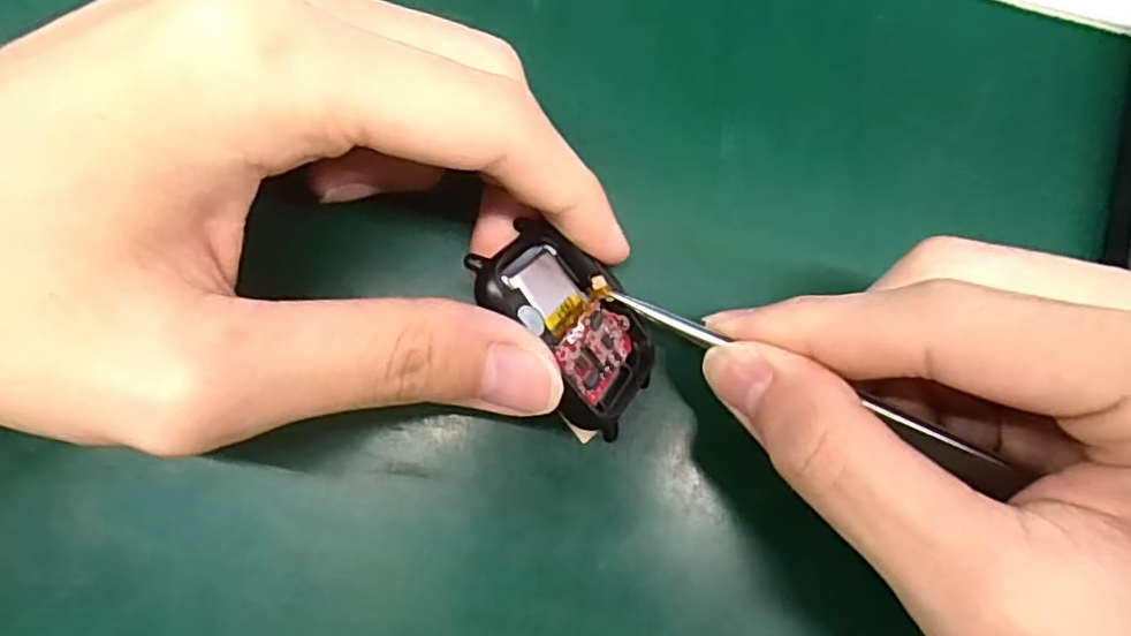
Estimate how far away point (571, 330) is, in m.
0.158
